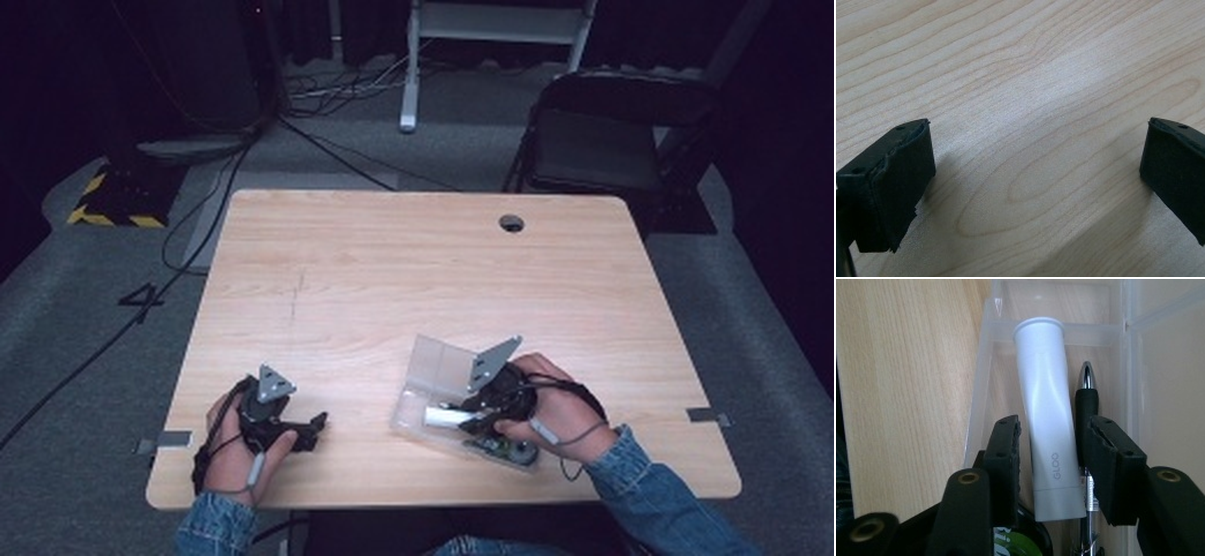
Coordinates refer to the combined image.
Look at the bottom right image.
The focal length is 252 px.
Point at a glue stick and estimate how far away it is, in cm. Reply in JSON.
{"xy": [1048, 422], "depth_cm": 9.8}
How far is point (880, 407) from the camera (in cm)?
13.8
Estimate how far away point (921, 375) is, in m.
0.141
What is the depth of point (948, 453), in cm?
13.2
